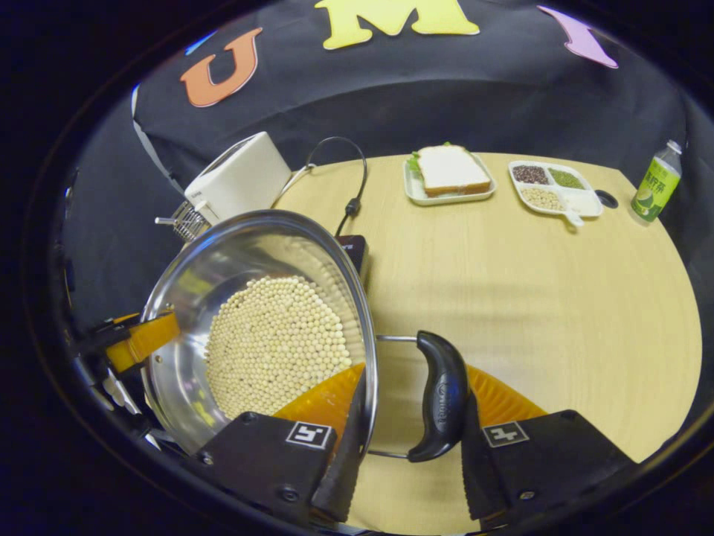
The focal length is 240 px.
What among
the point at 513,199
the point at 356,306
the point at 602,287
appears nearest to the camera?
the point at 356,306

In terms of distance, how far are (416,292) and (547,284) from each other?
0.172 metres

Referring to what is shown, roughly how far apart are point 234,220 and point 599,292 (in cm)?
44.2

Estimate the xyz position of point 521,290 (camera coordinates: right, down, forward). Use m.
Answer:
(0.197, 0.031, 0.237)

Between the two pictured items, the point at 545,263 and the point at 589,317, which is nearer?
the point at 589,317

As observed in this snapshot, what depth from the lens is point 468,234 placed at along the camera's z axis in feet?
1.017

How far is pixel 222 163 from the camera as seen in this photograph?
37.1 cm

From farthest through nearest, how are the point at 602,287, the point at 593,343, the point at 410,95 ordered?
the point at 410,95, the point at 602,287, the point at 593,343

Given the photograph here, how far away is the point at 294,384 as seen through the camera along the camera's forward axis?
0.172 m

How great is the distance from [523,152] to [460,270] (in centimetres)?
49.5

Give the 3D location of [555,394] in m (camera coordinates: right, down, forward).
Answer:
(0.201, 0.156, 0.152)

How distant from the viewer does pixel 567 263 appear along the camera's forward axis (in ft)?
0.749

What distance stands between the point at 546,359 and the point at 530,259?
0.496ft

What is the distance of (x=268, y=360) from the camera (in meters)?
0.194

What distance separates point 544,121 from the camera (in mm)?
347

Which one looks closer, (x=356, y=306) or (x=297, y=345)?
(x=356, y=306)

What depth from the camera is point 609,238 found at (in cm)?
21.0

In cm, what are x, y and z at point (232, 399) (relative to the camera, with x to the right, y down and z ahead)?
(-13.2, 14.1, 17.9)

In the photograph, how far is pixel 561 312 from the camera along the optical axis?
7.89 inches

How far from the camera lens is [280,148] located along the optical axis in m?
0.590

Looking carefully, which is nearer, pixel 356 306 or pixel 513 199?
pixel 356 306

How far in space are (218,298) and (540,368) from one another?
37.7cm

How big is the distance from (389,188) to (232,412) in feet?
1.471
